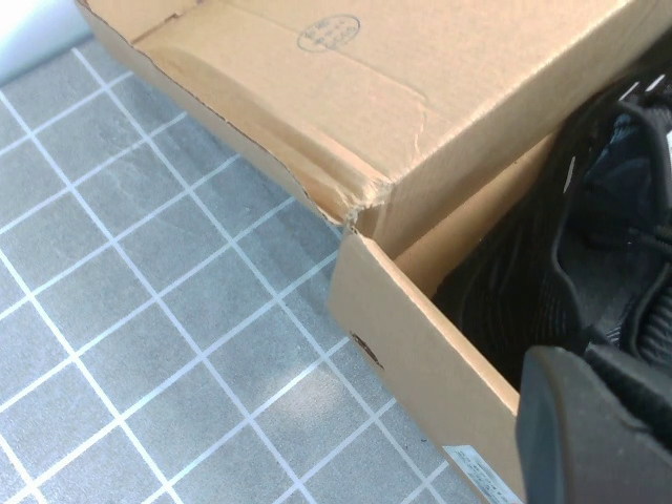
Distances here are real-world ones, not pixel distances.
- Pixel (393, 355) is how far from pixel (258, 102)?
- Straight line: 12.3 cm.
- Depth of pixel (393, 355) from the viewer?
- That's 27.6 cm.
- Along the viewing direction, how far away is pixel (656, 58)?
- 38.2 cm.
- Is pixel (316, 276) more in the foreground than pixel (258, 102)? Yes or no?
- no
